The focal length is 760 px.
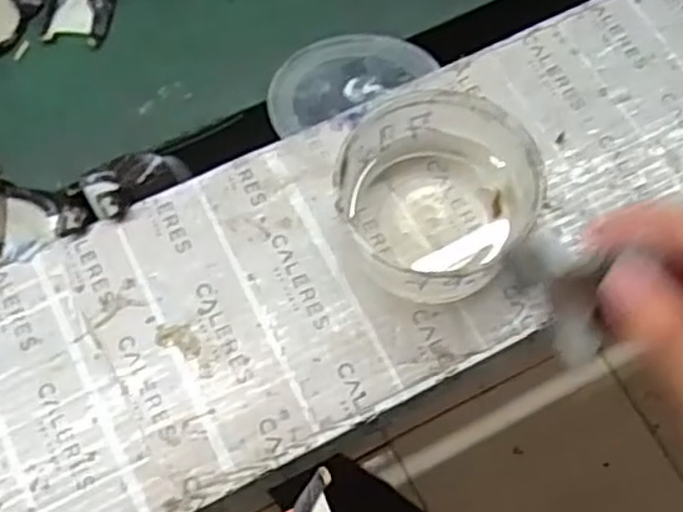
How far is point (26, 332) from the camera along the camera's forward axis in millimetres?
477

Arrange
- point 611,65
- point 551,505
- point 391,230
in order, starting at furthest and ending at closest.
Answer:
point 551,505 > point 611,65 > point 391,230

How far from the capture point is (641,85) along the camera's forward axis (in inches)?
21.12

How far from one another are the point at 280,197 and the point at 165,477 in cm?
19.1

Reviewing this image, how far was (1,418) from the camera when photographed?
0.453m

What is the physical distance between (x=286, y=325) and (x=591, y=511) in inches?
34.75

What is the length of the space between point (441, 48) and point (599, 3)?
4.83 inches

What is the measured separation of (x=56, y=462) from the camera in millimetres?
440

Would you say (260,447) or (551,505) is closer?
(260,447)

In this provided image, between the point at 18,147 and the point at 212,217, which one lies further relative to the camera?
the point at 18,147

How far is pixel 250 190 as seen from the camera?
0.511 metres

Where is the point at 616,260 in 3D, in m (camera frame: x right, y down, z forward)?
(0.109, 0.002, 0.298)

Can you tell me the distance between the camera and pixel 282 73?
1.836 feet

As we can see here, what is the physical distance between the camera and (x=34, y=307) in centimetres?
48.2

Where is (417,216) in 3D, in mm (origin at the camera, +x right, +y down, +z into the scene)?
(49, -24, 487)

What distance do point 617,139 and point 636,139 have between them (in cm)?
1.3

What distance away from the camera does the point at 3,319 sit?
0.480 m

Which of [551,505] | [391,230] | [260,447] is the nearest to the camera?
[260,447]

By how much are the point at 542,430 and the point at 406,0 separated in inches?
32.02

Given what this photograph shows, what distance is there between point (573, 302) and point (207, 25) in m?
0.392

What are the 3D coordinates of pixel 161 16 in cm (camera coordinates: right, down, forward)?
(-13.4, -17.7, 60.0)

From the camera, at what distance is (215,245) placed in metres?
0.495
